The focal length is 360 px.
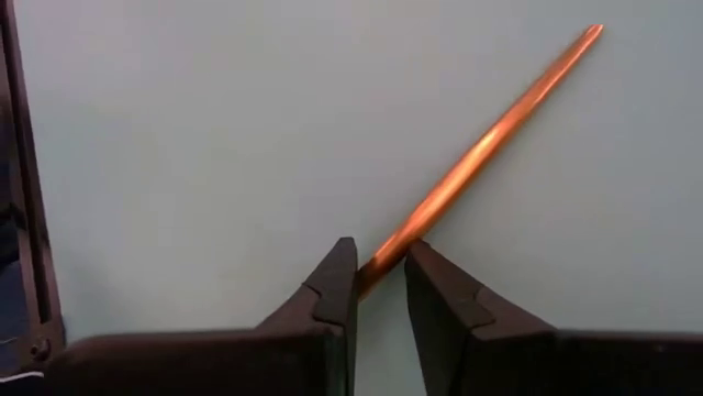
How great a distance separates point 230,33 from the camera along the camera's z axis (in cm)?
14.1

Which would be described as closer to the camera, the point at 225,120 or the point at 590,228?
the point at 590,228

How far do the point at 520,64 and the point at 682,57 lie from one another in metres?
0.041

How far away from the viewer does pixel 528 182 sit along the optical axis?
102 millimetres

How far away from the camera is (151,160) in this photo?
0.139 m

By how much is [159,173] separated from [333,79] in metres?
0.075

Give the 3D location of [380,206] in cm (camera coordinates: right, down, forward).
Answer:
(0.9, 0.3, 11.2)

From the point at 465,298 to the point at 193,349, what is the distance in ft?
0.165

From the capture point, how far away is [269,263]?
118 millimetres

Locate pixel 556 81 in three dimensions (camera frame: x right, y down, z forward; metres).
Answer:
(0.061, -0.034, 0.104)

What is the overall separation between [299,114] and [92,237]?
9.5 centimetres

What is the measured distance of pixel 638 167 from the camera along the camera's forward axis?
9.5 centimetres

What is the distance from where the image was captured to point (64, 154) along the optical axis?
15.1 cm

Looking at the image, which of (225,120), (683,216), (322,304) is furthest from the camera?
(225,120)

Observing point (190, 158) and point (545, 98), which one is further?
point (190, 158)

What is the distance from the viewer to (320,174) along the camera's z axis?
119 millimetres

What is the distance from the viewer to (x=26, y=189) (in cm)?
15.3

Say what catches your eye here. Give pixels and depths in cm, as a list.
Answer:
- copper-gold spoon (495,131): 10.7 cm
